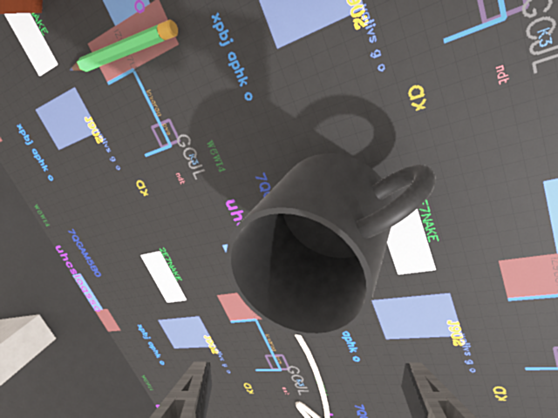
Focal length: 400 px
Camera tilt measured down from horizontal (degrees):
56
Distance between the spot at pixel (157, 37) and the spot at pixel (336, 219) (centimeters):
16.6
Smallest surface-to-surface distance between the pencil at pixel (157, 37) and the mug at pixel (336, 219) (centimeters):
11.1
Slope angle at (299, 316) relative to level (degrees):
90
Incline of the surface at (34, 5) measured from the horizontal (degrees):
90
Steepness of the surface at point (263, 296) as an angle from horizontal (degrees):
90
